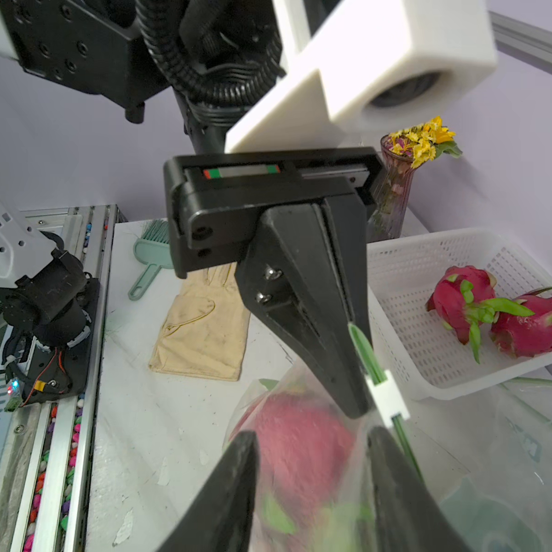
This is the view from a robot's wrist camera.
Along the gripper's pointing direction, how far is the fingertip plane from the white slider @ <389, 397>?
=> Roughly 0.7cm ahead of the tips.
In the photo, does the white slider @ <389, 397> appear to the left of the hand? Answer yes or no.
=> no
